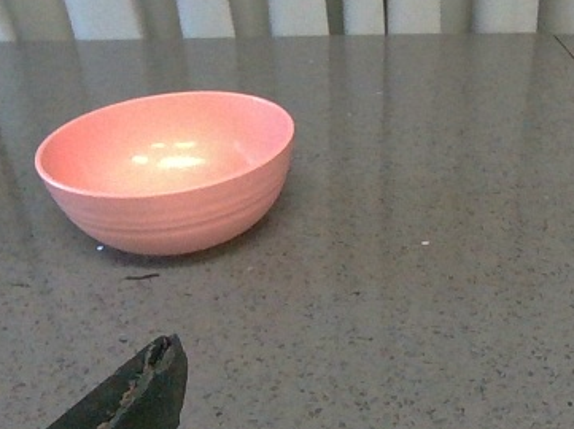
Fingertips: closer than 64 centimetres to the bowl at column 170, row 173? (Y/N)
Y
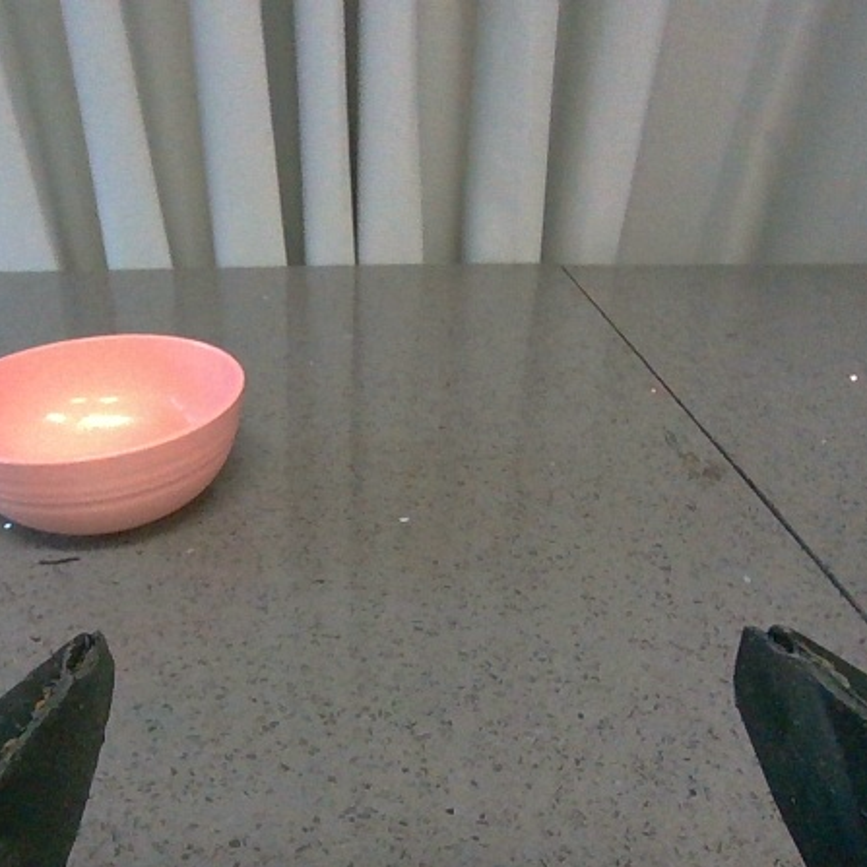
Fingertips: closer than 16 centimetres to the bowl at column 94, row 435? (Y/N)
N
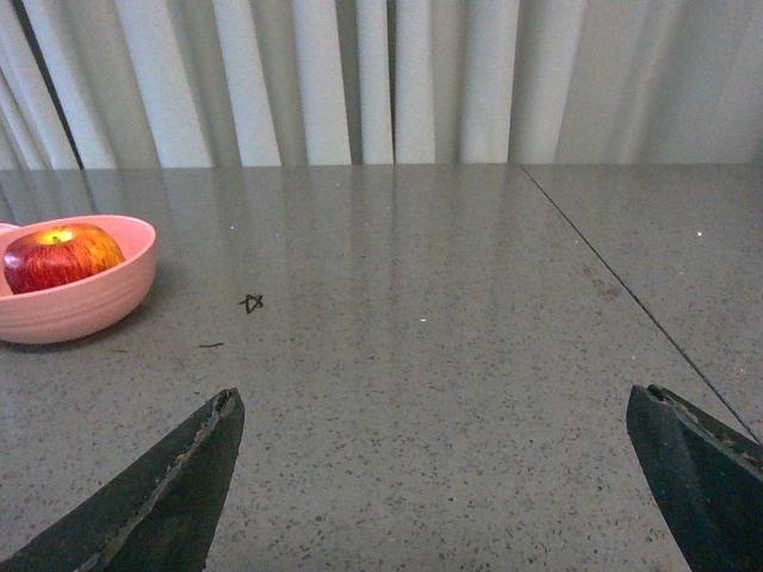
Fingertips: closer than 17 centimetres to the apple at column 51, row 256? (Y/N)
N
